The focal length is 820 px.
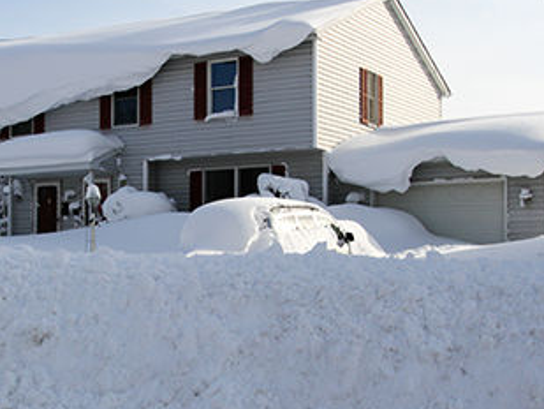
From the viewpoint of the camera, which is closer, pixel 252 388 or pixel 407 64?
pixel 252 388

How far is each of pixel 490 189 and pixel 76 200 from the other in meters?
11.5

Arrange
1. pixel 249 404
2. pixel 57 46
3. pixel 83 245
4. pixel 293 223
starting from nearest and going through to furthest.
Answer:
1. pixel 249 404
2. pixel 293 223
3. pixel 83 245
4. pixel 57 46

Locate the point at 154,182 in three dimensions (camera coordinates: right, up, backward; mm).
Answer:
(-3377, 641, -23414)

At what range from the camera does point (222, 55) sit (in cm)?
2253

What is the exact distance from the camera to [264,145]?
864 inches

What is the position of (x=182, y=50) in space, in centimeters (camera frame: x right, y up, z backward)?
(-245, 417, -2240)

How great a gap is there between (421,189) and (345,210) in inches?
112

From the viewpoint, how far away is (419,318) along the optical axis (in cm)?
682

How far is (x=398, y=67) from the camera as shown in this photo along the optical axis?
1098 inches

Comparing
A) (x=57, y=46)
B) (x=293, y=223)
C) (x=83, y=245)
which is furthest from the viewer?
(x=57, y=46)

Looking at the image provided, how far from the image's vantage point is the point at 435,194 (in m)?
22.0

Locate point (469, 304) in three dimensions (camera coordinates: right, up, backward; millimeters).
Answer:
(1571, -810, -6909)

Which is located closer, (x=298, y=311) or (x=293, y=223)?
(x=298, y=311)

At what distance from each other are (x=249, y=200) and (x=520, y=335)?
23.1 ft

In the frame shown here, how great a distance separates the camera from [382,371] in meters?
6.43

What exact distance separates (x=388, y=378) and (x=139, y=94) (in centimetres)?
1818

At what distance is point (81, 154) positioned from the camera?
22692 mm

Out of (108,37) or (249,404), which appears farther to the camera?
(108,37)

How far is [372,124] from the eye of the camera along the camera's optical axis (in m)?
25.2

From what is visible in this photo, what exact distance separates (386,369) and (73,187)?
19.7 meters

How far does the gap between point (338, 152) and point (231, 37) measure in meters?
4.11

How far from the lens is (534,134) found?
819 inches
